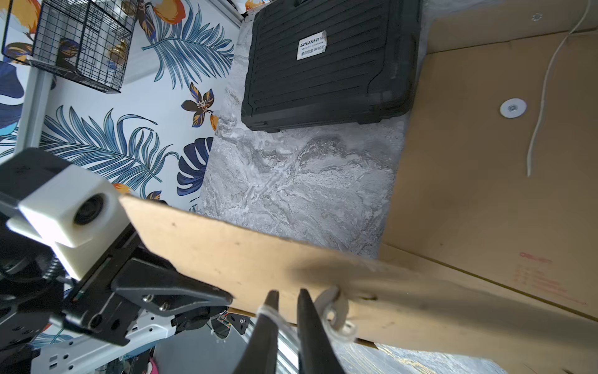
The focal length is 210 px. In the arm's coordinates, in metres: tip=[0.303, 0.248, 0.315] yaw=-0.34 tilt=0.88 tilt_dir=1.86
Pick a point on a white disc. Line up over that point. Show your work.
White disc: at (514, 107)
Going straight down, the gripper lands at: (399, 251)
Gap right in the picture ≈ 0.156 m
Gap up in the picture ≈ 0.182 m
Picture right, in the arm's axes = (cos(yaw), sin(yaw)) = (cos(-0.34), sin(-0.34)) = (0.943, -0.333)
Picture up, in the arm's axes = (-sin(yaw), cos(yaw)) = (0.333, 0.943)
Move = gap right × picture right + gap up × picture up = 0.156 × (0.943, -0.333) + 0.182 × (0.333, 0.943) = (0.208, 0.120) m
Target = tip + move = (0.303, 0.248) + (0.208, 0.120) = (0.511, 0.368) m
Length of the move = √(0.208² + 0.120²) = 0.240 m
Lined up before the move (within 0.02 m)? 0.240 ≥ 0.02, so no
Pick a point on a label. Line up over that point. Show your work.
Label: at (312, 44)
Going straight down, the gripper lands at: (399, 251)
Gap right in the picture ≈ -0.106 m
Gap up in the picture ≈ 0.357 m
Picture right, in the arm's axes = (cos(yaw), sin(yaw)) = (cos(-0.34), sin(-0.34)) = (0.943, -0.333)
Picture up, in the arm's axes = (-sin(yaw), cos(yaw)) = (0.333, 0.943)
Move = gap right × picture right + gap up × picture up = -0.106 × (0.943, -0.333) + 0.357 × (0.333, 0.943) = (0.019, 0.372) m
Target = tip + move = (0.303, 0.248) + (0.019, 0.372) = (0.322, 0.620) m
Length of the move = √(0.019² + 0.372²) = 0.372 m
Lined up before the move (within 0.02 m)? 0.372 ≥ 0.02, so no
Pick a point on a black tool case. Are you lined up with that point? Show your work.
Black tool case: at (352, 83)
Going straight down, the gripper lands at: (399, 251)
Gap right in the picture ≈ -0.036 m
Gap up in the picture ≈ 0.251 m
Picture right, in the arm's axes = (cos(yaw), sin(yaw)) = (cos(-0.34), sin(-0.34)) = (0.943, -0.333)
Picture up, in the arm's axes = (-sin(yaw), cos(yaw)) = (0.333, 0.943)
Move = gap right × picture right + gap up × picture up = -0.036 × (0.943, -0.333) + 0.251 × (0.333, 0.943) = (0.050, 0.249) m
Target = tip + move = (0.303, 0.248) + (0.050, 0.249) = (0.353, 0.497) m
Length of the move = √(0.050² + 0.249²) = 0.254 m
Lined up (within 0.02 m)? 0.254 ≥ 0.02, so no
